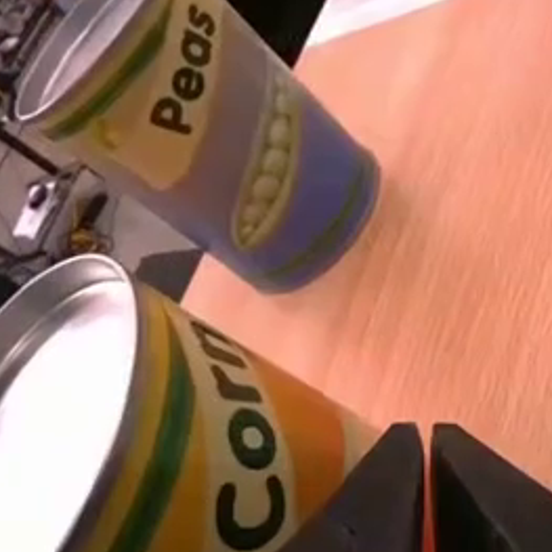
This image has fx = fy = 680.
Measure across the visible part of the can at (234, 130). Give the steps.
Real size ~ 11.6 cm
Opposite edges: (69, 14), (364, 222)
Size in the image = sqrt((364 - 69)**2 + (222 - 14)**2) = 361 px
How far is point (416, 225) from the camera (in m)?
0.220
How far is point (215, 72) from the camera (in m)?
0.194
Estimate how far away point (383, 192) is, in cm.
23.9
